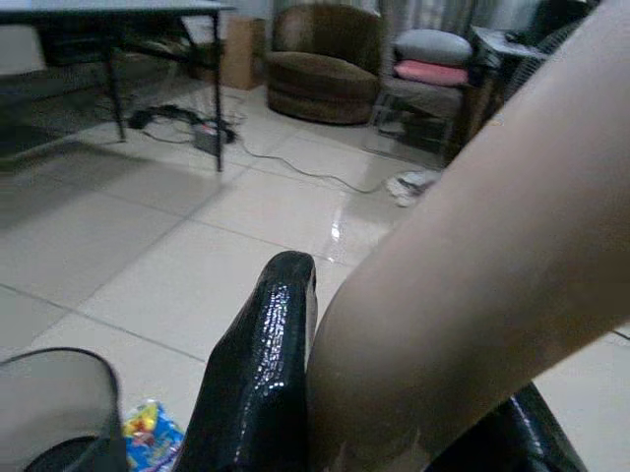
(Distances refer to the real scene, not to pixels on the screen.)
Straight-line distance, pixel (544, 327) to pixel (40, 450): 0.879 m.
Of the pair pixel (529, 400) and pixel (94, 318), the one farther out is pixel (94, 318).
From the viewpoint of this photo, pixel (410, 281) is 0.064 m away.
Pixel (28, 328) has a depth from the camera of 0.920 m.
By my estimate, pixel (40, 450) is 0.686 m from the camera.
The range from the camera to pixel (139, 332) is 0.945 m.
